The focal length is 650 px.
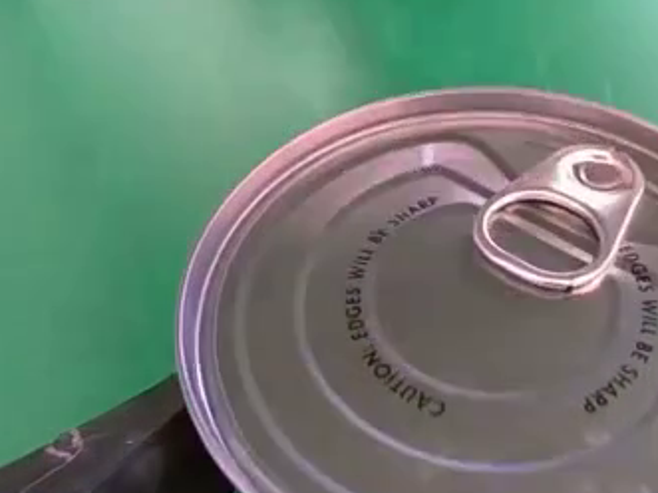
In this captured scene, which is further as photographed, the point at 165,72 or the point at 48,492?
the point at 165,72

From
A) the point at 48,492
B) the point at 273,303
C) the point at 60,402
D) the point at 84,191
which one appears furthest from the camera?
the point at 84,191

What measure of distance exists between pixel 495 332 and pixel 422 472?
20mm

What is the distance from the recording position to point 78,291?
0.13 metres

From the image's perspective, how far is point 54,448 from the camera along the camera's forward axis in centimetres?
7.6

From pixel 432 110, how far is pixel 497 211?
24 millimetres

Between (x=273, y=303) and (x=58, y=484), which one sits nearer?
(x=58, y=484)

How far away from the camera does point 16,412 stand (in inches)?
4.70

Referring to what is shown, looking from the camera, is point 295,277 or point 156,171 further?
point 156,171

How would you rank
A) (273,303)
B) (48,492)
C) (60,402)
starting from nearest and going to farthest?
(48,492), (273,303), (60,402)

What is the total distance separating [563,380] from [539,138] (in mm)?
41

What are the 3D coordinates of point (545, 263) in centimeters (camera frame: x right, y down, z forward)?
(2.9, 0.2, 8.2)

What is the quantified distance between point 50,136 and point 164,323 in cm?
6.4

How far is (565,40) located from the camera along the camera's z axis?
0.521 feet

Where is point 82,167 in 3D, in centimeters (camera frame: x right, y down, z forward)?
(-5.4, -1.7, 15.5)

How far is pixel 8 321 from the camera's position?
0.434ft

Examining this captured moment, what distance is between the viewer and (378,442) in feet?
0.24

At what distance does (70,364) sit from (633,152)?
0.10 m

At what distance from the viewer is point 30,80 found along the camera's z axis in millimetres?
177

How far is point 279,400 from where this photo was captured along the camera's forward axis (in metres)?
0.08

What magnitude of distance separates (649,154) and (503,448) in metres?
0.05

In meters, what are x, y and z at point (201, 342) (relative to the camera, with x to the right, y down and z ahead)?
(-0.016, 0.012, 0.085)

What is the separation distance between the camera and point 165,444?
0.260 feet
